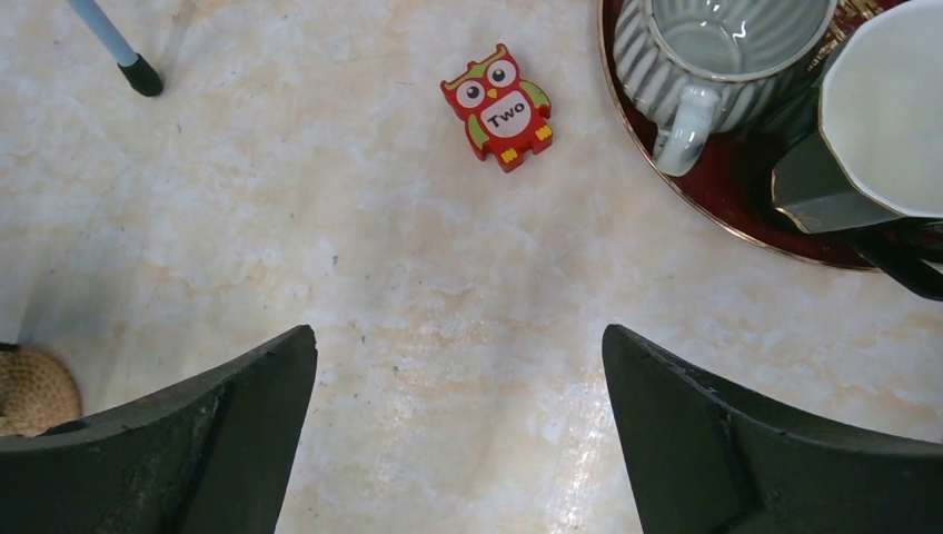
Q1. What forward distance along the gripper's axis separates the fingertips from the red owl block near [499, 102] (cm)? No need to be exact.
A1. About 19 cm

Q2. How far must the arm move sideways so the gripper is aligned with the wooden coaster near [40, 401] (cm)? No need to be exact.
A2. 30 cm to the left

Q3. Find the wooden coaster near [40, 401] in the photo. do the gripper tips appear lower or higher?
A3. Higher

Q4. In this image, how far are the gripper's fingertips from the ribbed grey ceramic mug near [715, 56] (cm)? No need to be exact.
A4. About 26 cm

